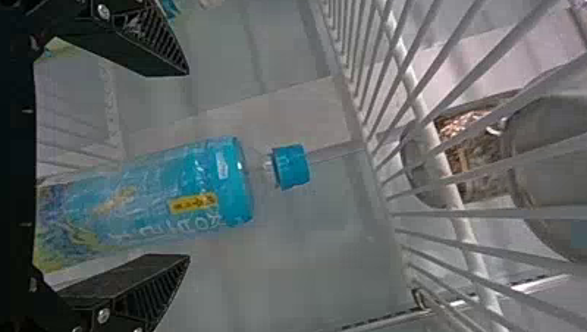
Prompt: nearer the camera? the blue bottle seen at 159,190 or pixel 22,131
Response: pixel 22,131

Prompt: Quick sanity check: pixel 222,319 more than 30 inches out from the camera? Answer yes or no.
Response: No.

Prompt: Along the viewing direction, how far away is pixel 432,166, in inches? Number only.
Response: 7.1

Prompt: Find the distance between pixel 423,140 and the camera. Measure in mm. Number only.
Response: 182

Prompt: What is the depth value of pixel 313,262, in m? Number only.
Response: 0.361

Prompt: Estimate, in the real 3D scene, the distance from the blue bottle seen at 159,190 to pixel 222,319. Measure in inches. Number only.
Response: 8.8

